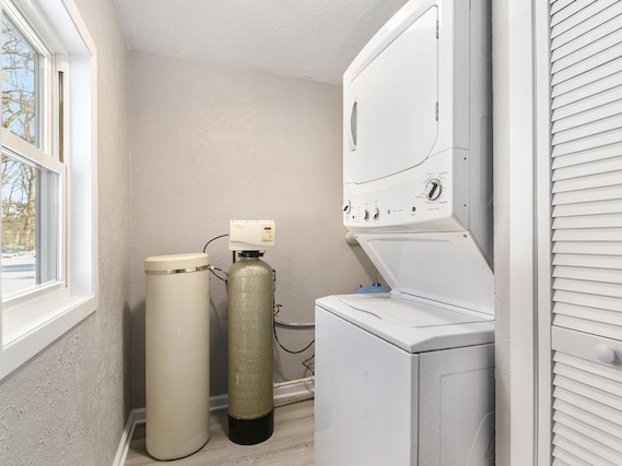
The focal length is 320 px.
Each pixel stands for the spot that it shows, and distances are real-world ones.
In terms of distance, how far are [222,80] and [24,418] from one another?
2167 millimetres

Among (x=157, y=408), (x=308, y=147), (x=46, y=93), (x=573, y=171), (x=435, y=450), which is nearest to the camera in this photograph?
(x=573, y=171)

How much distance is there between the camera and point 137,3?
1.67m

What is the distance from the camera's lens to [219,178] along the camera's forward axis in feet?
7.48

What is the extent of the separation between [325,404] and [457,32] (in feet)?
4.69

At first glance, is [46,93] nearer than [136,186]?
Yes

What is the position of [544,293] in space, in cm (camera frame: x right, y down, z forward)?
(51, 13, 71)

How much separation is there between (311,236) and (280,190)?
43 cm

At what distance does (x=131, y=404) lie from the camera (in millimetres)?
2054

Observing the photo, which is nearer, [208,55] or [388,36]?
[388,36]

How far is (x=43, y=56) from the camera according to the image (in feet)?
3.92

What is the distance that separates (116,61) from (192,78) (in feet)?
1.81

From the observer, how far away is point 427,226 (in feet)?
3.49

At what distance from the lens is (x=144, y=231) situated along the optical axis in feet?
6.93

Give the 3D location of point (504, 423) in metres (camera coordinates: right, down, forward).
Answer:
(0.51, 0.51, 0.86)

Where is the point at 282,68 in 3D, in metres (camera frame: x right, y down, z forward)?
(-0.21, -1.20, 2.34)

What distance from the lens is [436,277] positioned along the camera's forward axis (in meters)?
1.25

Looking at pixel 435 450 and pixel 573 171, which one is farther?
pixel 435 450

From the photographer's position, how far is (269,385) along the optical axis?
6.36 ft

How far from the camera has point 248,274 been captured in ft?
6.19

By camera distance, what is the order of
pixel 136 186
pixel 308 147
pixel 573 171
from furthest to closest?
pixel 308 147
pixel 136 186
pixel 573 171

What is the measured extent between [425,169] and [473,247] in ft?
0.94

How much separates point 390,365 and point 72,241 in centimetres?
126
